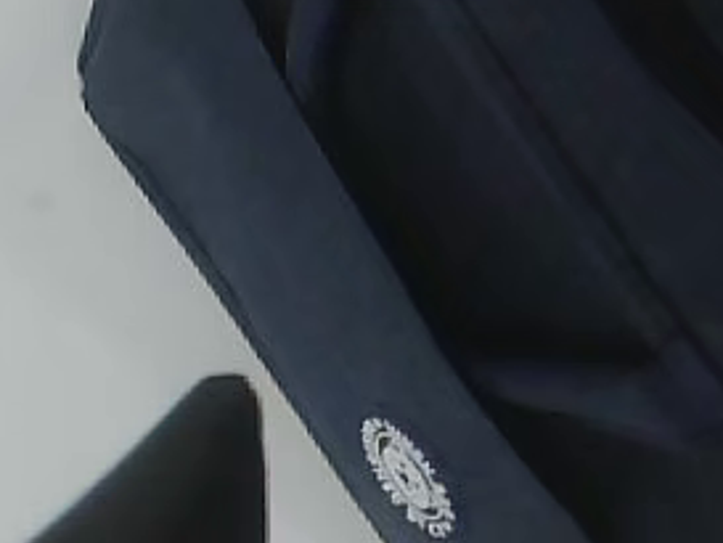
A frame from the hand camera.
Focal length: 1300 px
pixel (393, 255) camera distance	27.6 cm
pixel (459, 448) observed depth	29.0 cm
range offset pixel (639, 483) behind the lunch bag near (568, 115)	3.4 cm
lens-to-pixel (101, 464) distance	37.7 cm
closest between pixel (628, 154) and pixel (38, 303)	pixel (628, 154)
spatial distance pixel (459, 448) to the lunch bag near (568, 115)	9.9 cm
pixel (88, 324) z distance from camera	38.5 cm
